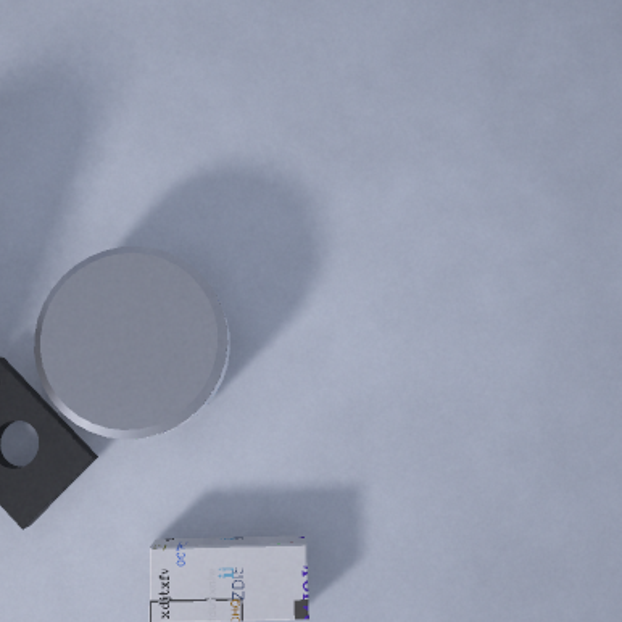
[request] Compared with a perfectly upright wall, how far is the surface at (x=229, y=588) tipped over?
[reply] 90 deg.
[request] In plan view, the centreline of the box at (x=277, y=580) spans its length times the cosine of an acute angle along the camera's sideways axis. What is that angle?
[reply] 2 deg.
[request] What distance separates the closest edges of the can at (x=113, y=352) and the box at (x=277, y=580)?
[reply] 4.7 centimetres.
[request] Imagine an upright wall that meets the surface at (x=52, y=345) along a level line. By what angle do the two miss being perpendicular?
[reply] 0 deg.
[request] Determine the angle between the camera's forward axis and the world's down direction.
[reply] 9 deg.
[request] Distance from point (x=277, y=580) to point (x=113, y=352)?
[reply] 12.2 centimetres.
